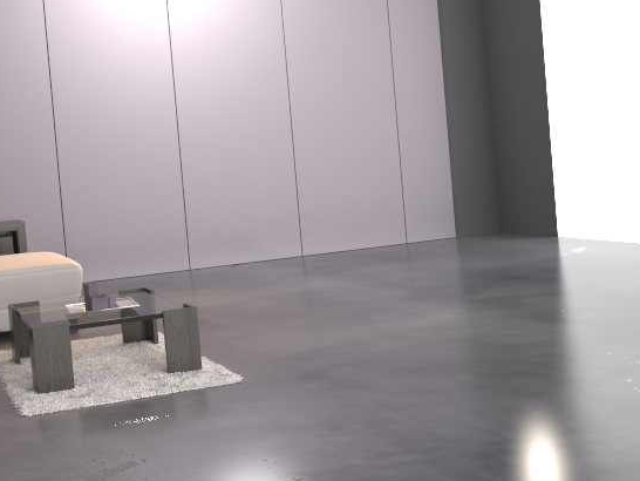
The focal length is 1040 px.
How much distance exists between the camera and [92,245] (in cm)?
818

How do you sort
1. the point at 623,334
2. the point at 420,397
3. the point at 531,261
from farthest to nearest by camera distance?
the point at 531,261 → the point at 623,334 → the point at 420,397

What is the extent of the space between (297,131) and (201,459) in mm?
5827

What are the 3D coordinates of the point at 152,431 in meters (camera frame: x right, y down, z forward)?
(-0.57, 0.65, 3.57)

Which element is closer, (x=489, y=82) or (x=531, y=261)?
(x=531, y=261)

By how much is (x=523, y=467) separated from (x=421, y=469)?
0.28m

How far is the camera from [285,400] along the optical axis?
3871 millimetres

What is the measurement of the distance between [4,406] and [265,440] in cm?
130

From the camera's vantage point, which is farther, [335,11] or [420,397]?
[335,11]

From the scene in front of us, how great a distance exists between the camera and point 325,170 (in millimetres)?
8933

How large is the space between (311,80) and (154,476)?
615cm

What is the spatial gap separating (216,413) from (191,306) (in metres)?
0.81

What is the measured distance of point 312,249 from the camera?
29.3 feet

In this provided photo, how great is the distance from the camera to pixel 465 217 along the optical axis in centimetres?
952

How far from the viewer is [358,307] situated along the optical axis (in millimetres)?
5898

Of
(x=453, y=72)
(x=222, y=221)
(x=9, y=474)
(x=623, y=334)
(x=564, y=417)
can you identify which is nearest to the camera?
(x=9, y=474)

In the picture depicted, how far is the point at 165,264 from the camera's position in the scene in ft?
27.6

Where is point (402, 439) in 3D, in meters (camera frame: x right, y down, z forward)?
(0.25, 0.61, 3.28)

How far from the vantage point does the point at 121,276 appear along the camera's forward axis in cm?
828

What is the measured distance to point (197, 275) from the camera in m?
8.11

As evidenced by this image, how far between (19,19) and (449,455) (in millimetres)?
5961

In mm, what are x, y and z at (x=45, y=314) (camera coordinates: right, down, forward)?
(-1237, 336, 4627)

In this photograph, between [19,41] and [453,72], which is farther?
[453,72]
